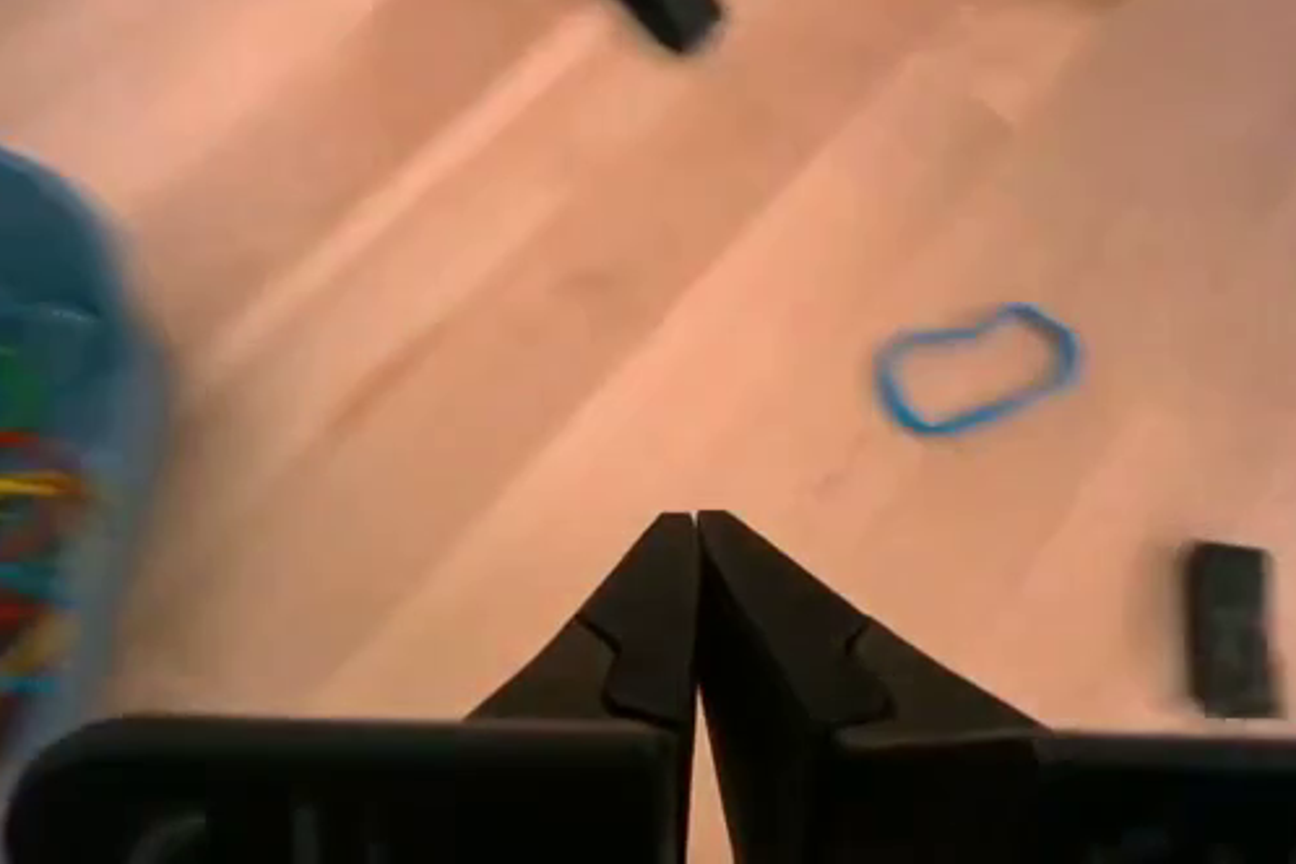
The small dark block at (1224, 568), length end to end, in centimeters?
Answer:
It's about 5 cm long.
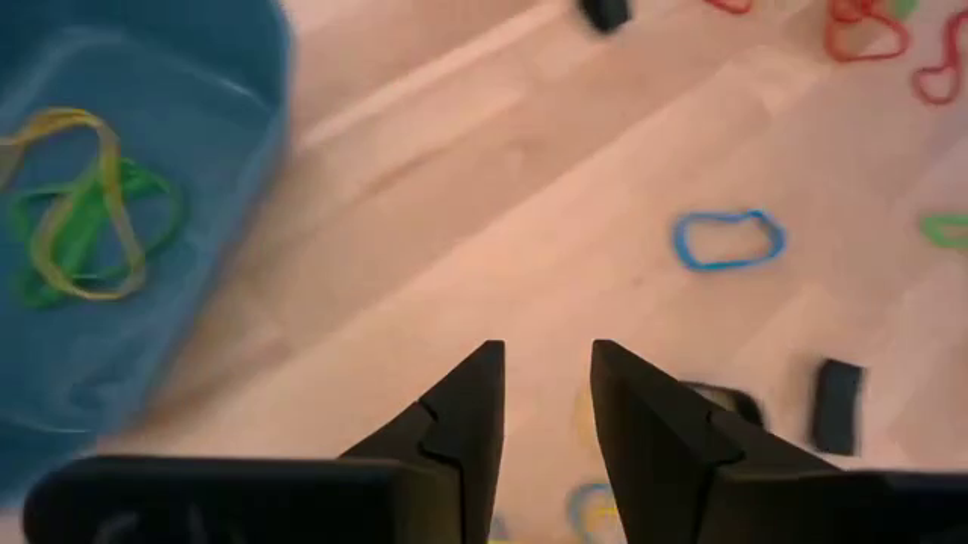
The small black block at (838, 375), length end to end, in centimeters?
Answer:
It's about 5 cm long.
